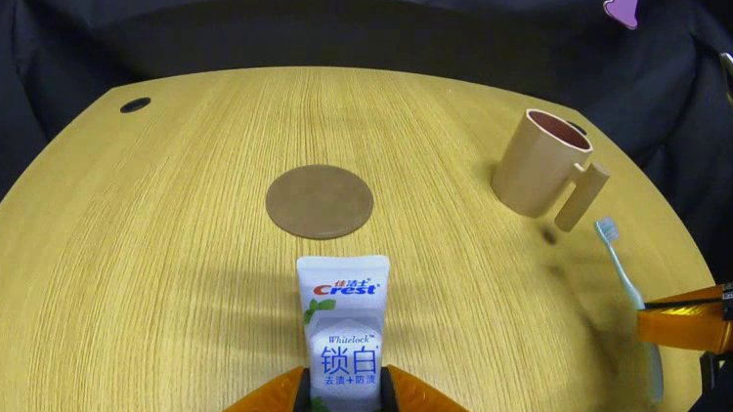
> what depth is the toothpaste @ 342,348 at
Measure in millimeters.
115
> Straight-line distance, the point at 560,290 to the toothpaste @ 342,348? Measure in millimeters.
228
> Please estimate how far the point at 210,236 lies from the point at 344,268. Measure in millimeters.
153
